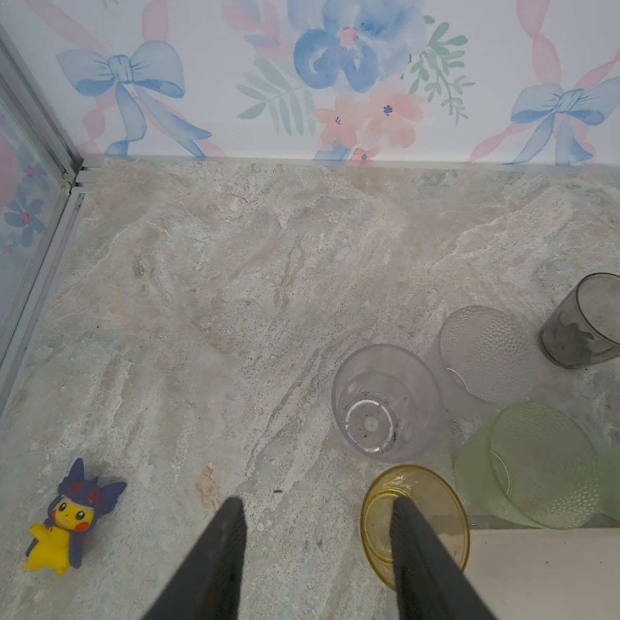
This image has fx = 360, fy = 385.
[request] What left-right shift would put the TCP in line with the yellow-and-purple toy at x=69, y=518?
[reply] left: 192 millimetres
[request] How far must you still advance to be level with the yellow-and-purple toy at x=69, y=518?
[reply] 118 millimetres
[request] Measure how far the yellow-and-purple toy at x=69, y=518 sits above or below the gripper's centerline in the wrist view.
[reply] down: 169 millimetres
